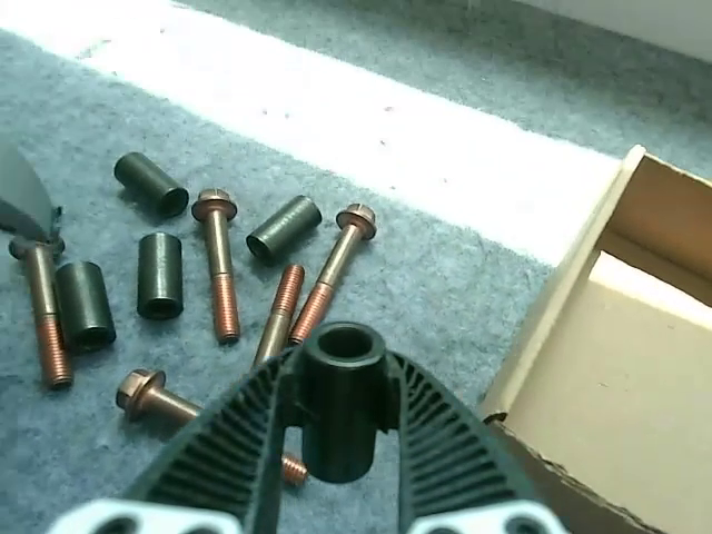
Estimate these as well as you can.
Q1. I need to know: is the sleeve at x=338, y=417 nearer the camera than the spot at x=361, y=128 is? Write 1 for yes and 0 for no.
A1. 1

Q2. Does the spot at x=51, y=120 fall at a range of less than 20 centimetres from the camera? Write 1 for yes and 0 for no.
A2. 0

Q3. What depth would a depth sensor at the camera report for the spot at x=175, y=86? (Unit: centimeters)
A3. 29.8 centimetres

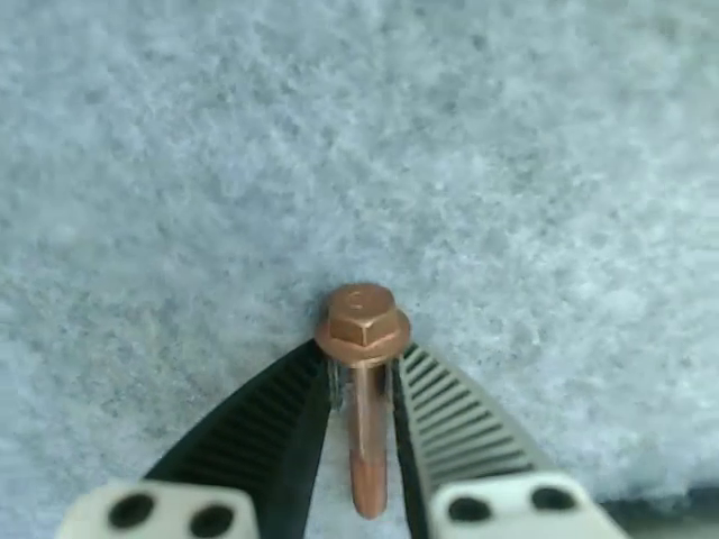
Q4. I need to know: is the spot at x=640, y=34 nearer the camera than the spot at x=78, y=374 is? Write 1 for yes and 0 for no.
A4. 1

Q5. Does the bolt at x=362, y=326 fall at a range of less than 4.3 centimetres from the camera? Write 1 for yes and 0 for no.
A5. 0

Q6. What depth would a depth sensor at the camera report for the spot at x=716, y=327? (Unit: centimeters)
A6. 10.3 centimetres

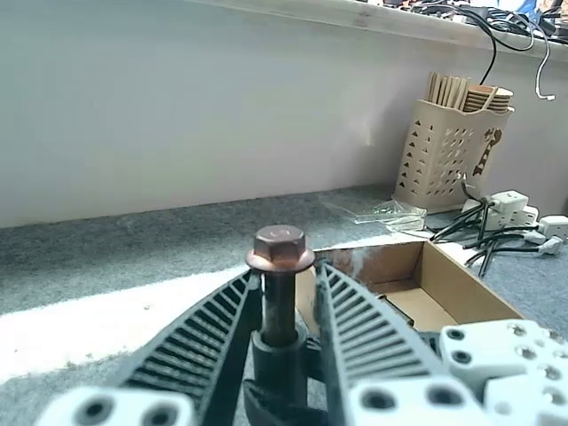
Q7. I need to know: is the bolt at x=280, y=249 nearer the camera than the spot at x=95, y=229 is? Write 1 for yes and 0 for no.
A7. 1

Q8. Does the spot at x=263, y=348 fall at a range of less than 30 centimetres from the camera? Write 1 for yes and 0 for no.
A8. 1

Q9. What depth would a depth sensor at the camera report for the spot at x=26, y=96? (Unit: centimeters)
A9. 38.1 centimetres

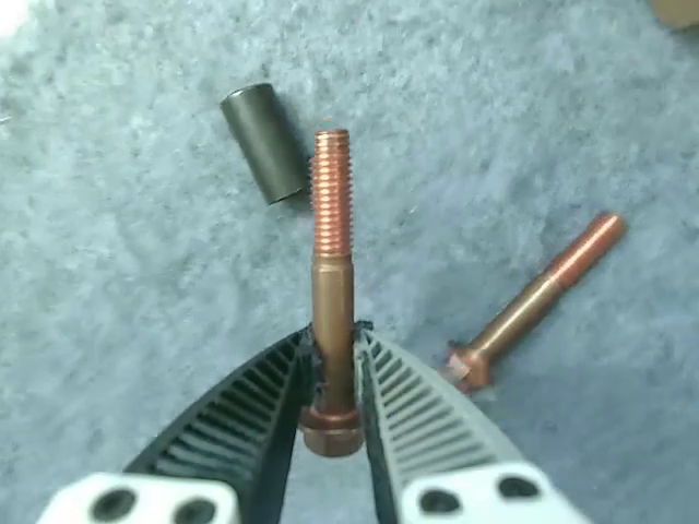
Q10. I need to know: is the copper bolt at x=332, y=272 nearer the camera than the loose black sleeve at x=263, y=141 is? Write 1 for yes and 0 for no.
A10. 1

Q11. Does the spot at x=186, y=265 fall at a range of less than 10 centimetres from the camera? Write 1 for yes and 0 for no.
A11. 0

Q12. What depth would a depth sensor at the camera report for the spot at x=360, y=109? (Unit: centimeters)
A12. 15.6 centimetres

